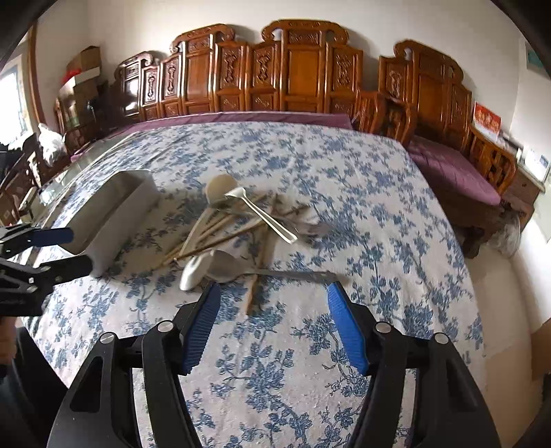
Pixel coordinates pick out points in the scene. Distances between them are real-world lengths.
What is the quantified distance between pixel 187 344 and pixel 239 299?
16.1 cm

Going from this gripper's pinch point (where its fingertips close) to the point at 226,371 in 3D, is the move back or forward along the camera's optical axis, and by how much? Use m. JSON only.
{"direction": "forward", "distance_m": 0.038}

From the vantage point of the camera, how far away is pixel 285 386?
0.158 metres

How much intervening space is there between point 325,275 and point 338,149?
373mm

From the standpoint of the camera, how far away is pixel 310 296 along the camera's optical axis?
0.738ft

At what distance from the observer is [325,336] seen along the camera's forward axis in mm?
192

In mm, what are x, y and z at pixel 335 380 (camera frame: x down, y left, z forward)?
(139, -58, 159)

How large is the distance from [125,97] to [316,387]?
219.5 centimetres

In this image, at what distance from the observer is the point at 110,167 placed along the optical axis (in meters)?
0.492

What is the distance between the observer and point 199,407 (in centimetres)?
13.8

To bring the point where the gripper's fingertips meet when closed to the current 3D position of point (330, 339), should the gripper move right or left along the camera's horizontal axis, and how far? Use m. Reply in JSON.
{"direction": "right", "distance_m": 0.056}

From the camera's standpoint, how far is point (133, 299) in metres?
0.215

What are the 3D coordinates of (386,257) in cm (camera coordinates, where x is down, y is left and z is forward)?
(3.4, -15.2, 25.8)

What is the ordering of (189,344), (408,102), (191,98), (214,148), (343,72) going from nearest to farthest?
1. (189,344)
2. (214,148)
3. (408,102)
4. (343,72)
5. (191,98)

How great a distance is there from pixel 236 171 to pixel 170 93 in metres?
1.380

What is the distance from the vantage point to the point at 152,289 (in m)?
0.227

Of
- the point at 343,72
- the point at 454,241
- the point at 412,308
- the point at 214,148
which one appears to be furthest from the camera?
the point at 343,72

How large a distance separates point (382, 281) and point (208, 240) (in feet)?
0.772

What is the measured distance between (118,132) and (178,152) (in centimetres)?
134.3

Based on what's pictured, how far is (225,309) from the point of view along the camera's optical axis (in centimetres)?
21.4

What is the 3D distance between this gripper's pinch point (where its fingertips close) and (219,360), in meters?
0.113

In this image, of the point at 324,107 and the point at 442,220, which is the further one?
the point at 324,107

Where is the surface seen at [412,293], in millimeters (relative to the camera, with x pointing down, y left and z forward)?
(76, -172, 217)

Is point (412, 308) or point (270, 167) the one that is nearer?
point (412, 308)

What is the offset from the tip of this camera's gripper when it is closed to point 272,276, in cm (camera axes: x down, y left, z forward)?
(1.4, 0.3, 11.3)

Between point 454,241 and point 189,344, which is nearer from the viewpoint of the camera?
point 189,344

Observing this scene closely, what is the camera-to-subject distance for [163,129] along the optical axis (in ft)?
2.223
